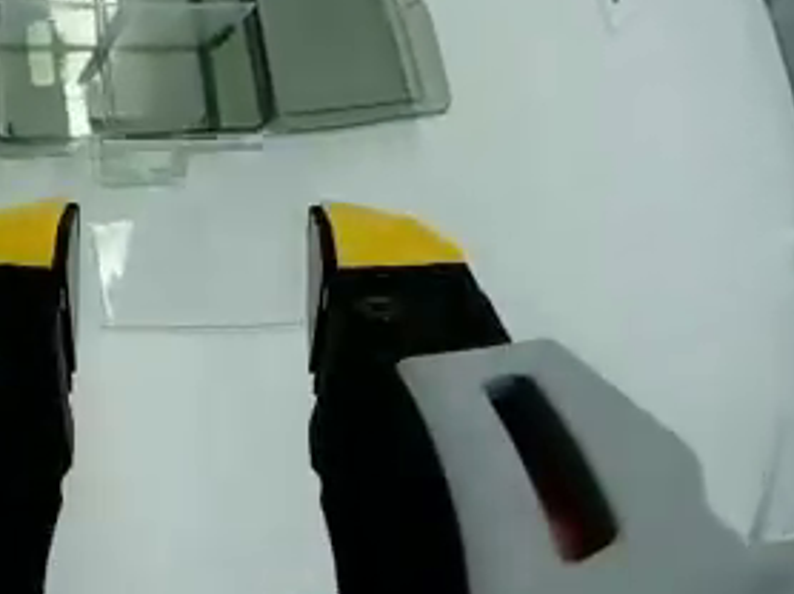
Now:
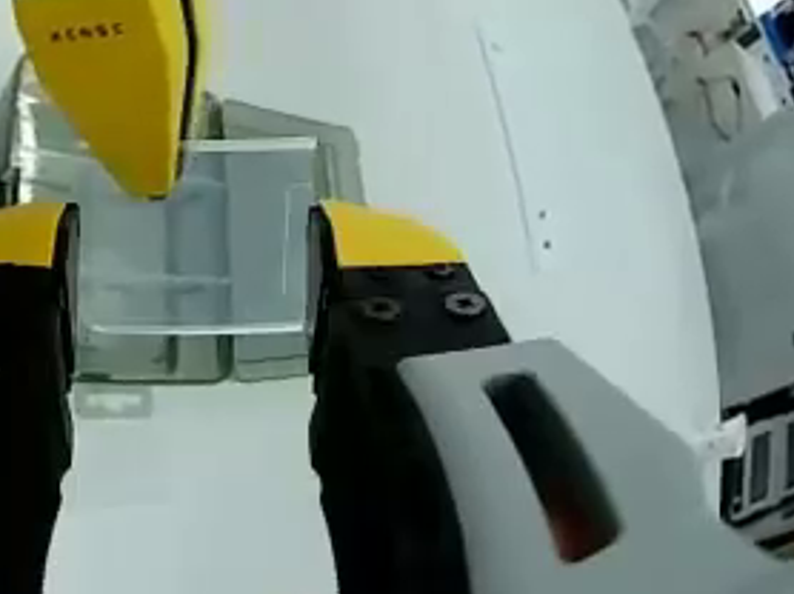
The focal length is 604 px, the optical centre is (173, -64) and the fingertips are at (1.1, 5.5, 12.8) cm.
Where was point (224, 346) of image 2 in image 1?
[264, 91]
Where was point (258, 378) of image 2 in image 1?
[304, 128]
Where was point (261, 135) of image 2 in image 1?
out of view
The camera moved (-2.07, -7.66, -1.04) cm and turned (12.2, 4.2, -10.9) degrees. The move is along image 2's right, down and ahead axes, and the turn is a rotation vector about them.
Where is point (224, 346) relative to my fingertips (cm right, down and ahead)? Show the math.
In image 1: (264, 91)
Lens distortion: too large to triangulate
Depth by eye ≈ 24.4 cm
Right of the camera ≈ 2.5 cm
Down from the camera ≈ 20.0 cm
Offset = (right, down, depth) - fingertips = (2.5, 20.0, 24.4) - (1.1, 5.5, 12.8) = (1.4, 14.5, 11.6) cm
Between the fingers? no
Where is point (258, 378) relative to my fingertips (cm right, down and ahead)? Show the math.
In image 1: (304, 128)
Lens distortion: too large to triangulate
Depth by eye ≈ 24.4 cm
Right of the camera ≈ 4.3 cm
Down from the camera ≈ 22.4 cm
Offset = (right, down, depth) - fingertips = (4.3, 22.4, 24.4) - (1.1, 5.5, 12.8) = (3.2, 16.9, 11.6) cm
Between the fingers? no
